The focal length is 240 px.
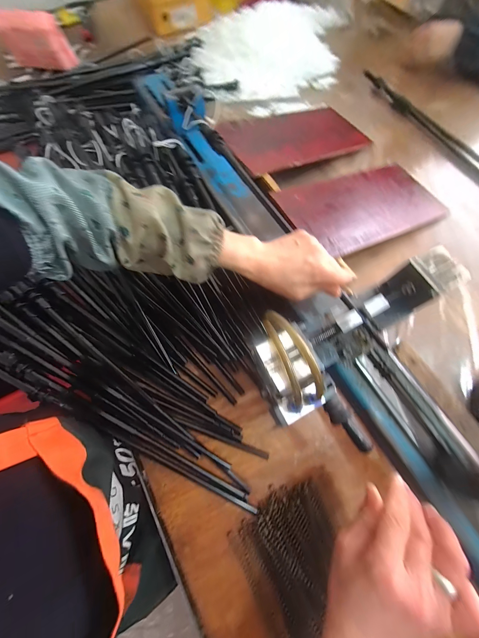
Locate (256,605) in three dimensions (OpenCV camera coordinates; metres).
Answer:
(0.021, 0.346, 0.307)

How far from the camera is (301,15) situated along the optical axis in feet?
2.485

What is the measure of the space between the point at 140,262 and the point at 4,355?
26.1 cm

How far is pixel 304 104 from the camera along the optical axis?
2.066 feet

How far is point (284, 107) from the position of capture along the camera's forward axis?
64.4 centimetres

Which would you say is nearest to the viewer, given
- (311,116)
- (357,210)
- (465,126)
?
(357,210)

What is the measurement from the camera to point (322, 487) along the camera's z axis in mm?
352

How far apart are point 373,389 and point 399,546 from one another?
151 millimetres

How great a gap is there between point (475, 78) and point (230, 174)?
2.504 ft

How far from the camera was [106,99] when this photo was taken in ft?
2.007

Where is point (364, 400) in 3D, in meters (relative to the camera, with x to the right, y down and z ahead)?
(0.156, 0.100, 0.307)

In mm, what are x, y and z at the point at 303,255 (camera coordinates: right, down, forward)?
(74, -74, 282)

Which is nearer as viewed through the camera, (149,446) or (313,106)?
(149,446)

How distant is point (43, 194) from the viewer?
18.9 centimetres

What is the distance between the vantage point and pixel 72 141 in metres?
0.442

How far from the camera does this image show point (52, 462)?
20.2 cm

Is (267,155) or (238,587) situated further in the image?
(267,155)

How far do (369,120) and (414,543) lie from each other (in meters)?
0.894

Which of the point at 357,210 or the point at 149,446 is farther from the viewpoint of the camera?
the point at 357,210

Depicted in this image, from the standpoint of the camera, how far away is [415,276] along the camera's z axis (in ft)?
0.989

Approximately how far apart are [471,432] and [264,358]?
13.37 inches

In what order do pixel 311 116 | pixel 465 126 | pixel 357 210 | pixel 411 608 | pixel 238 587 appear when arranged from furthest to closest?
pixel 465 126, pixel 311 116, pixel 357 210, pixel 238 587, pixel 411 608

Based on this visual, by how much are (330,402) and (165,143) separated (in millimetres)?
494
